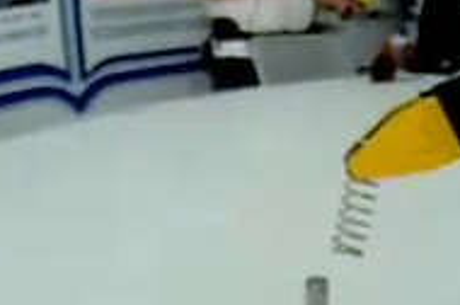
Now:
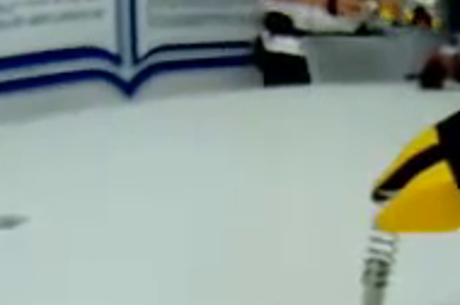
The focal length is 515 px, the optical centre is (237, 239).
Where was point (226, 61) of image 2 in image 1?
[175, 68]
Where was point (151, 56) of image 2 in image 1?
[99, 69]
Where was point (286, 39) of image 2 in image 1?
[233, 43]
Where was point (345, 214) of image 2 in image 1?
[295, 221]
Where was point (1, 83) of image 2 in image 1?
out of view
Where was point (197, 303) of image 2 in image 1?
out of view
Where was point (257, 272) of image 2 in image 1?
[206, 292]
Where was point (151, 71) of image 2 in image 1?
[100, 84]
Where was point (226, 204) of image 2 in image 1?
[174, 221]
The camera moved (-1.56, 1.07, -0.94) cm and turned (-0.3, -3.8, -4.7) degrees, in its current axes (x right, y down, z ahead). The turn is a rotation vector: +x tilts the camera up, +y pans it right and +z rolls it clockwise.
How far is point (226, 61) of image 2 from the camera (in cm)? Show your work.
In image 1: (175, 68)
Lens distortion: too large to triangulate
Depth by eye ≈ 254.8 cm
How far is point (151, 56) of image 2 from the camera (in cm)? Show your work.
In image 1: (99, 69)
Lens distortion: too large to triangulate
Depth by eye ≈ 229.6 cm
